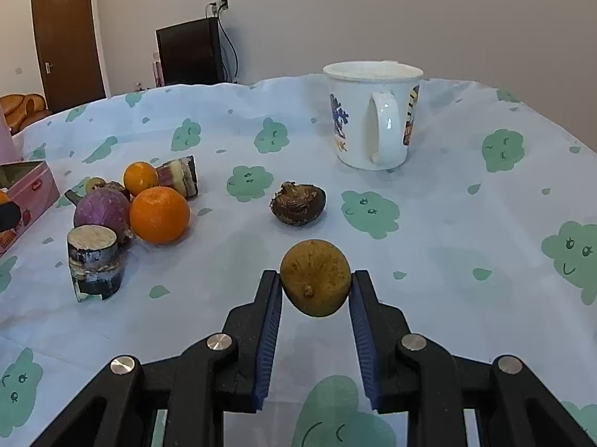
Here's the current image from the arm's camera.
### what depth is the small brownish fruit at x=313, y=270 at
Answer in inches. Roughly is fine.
4 in.

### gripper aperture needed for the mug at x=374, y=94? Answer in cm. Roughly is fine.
8 cm.

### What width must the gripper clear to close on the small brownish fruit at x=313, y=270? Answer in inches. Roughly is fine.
1 in.

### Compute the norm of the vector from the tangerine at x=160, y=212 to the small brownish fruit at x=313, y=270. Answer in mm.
152 mm.

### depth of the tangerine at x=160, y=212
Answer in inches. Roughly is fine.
8 in.

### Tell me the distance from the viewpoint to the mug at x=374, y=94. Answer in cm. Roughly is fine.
27 cm.

